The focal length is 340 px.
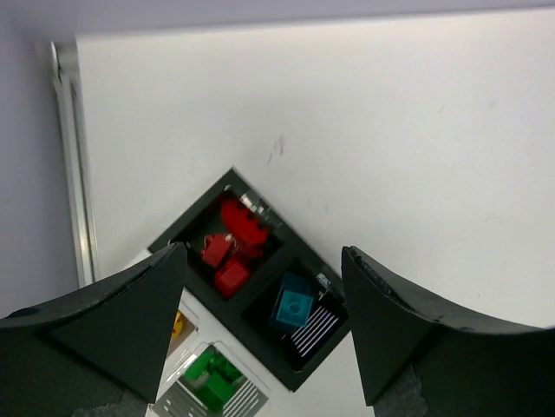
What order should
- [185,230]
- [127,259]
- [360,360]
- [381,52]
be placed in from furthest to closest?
[381,52] → [127,259] → [185,230] → [360,360]

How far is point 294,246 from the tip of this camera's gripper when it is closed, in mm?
180

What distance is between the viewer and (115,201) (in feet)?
1.448

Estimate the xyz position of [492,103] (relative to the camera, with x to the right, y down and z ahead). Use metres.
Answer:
(0.329, -0.162, 0.511)

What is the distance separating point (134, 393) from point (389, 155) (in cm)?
45.8

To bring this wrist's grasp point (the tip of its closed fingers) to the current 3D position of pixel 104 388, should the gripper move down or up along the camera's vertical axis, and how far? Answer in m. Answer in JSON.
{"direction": "down", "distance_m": 0.026}

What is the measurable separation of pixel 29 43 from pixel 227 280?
0.393 m

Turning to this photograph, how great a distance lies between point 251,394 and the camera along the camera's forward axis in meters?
0.341

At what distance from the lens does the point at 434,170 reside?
490mm

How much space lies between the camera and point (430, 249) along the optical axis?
1.561ft

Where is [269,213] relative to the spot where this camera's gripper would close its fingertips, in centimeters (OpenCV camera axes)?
(-0.1, -1.5, 18.1)

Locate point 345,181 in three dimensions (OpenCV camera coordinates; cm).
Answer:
(9.7, -4.1, 47.5)

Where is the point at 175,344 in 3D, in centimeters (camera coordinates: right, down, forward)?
(-9.3, 12.3, 31.1)

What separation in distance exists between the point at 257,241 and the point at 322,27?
0.334 metres

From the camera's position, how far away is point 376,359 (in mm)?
100

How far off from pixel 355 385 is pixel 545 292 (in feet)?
1.009

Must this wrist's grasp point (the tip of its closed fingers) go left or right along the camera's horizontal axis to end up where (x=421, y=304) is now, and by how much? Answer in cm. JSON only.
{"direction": "right", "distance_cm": 4.2}

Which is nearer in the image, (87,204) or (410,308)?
(410,308)

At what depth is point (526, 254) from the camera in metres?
0.489

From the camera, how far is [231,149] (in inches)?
18.27

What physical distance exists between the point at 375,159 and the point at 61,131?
0.441m

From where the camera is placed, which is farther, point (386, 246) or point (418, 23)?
point (418, 23)

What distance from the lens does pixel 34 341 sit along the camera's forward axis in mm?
58

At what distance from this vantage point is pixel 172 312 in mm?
134

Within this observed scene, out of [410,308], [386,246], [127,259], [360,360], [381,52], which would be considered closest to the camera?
[410,308]

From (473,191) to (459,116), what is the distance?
0.373 ft
